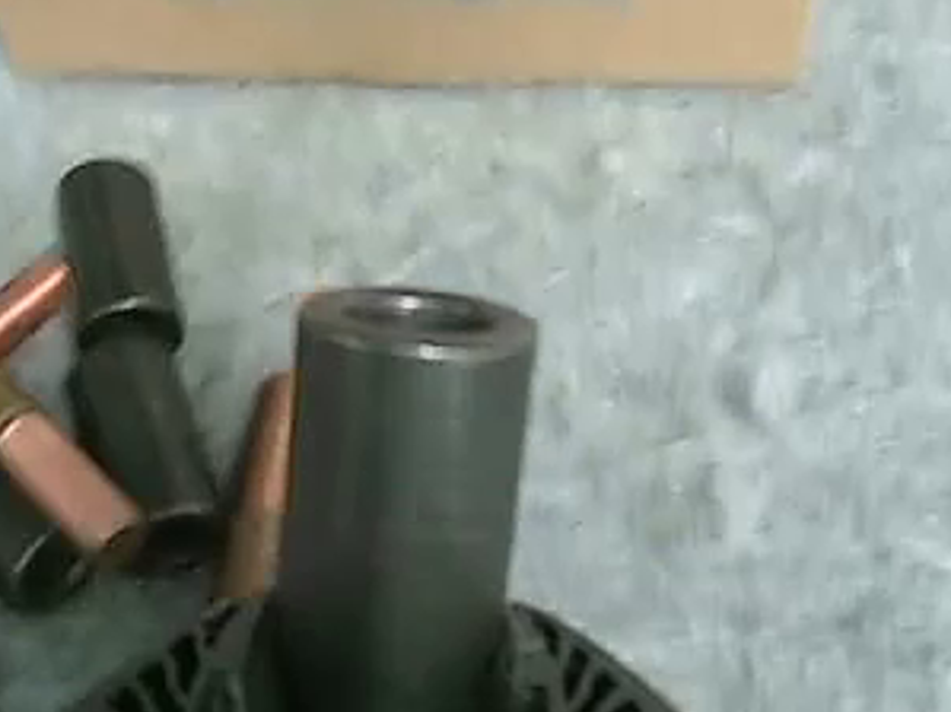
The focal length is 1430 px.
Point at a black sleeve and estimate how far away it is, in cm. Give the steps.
Position in the image: (408, 516)
Edge pixels: (286, 522), (515, 541)
Apparent size = √((515 − 286)² + (541 − 522)²) = 230 px
Real size ≈ 1.8 cm
Depth = focal length × real size ÷ apparent size = 1430 × 1.8 ÷ 230 = 11.2 cm
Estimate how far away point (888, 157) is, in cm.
24.9
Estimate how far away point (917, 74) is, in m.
0.26
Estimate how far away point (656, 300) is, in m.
0.24
